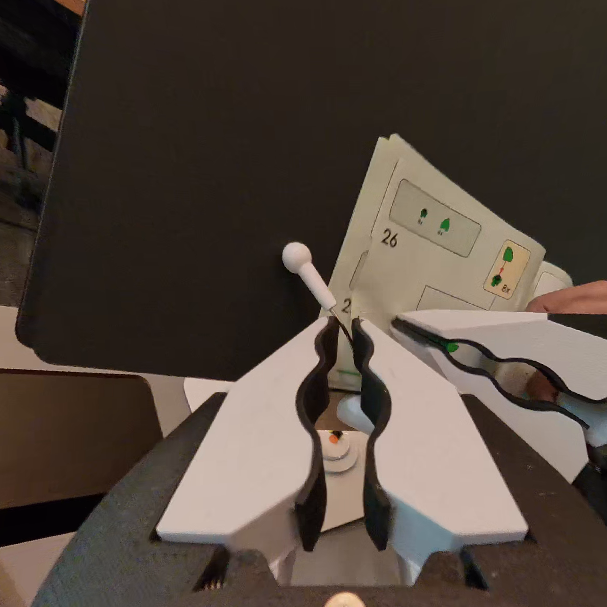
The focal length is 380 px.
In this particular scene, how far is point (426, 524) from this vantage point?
0.06 metres

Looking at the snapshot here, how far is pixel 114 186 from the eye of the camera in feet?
0.34

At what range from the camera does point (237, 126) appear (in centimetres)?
11.5

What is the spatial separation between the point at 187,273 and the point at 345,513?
0.26m

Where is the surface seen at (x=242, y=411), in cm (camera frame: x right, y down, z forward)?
(-1.4, 2.6, 8.9)

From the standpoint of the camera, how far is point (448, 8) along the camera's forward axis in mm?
140

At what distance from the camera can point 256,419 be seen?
0.09 meters

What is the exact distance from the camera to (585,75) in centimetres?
18.7

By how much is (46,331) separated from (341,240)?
94 millimetres

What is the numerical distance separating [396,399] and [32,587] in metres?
0.20

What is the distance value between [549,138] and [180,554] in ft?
0.75

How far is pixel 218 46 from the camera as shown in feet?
0.35

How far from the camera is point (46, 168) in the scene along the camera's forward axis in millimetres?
1951

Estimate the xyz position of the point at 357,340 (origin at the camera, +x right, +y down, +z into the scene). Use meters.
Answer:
(0.019, 0.013, 0.123)

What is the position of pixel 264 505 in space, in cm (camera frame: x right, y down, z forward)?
(-0.7, 3.7, 6.5)

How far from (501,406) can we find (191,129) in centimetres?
14.7

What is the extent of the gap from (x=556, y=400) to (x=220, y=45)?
19.9cm

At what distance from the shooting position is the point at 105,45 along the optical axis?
9.8 centimetres
